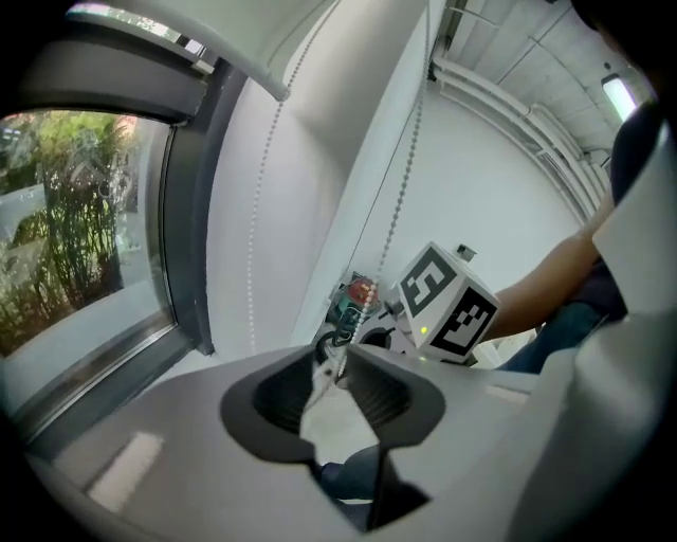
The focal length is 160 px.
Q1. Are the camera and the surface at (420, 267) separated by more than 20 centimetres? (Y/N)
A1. N

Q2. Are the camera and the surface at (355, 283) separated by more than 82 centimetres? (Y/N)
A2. Y

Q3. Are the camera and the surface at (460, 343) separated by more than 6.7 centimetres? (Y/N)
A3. Y

